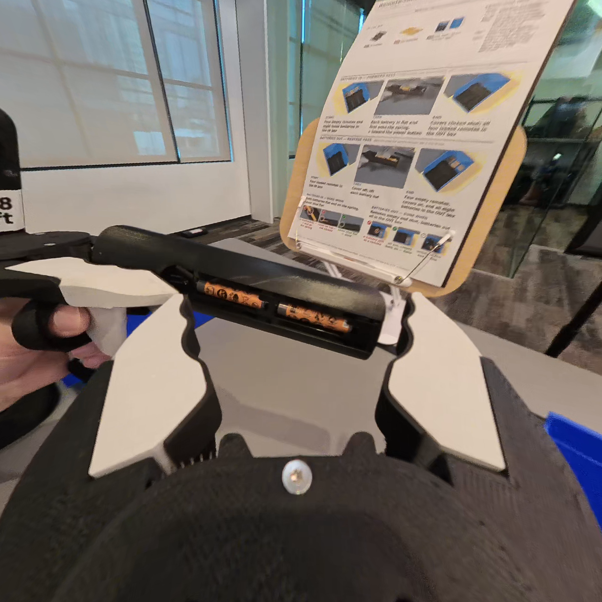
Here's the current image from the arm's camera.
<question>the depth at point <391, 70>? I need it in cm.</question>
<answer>~38.4 cm</answer>
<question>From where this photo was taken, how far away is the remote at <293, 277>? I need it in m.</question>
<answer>~0.139 m</answer>
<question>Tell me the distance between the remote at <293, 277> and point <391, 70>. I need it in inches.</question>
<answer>~17.4 in</answer>
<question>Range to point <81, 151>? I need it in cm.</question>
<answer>~215.3 cm</answer>
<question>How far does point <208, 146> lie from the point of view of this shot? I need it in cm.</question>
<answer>~296.7 cm</answer>
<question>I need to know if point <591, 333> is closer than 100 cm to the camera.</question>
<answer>No</answer>
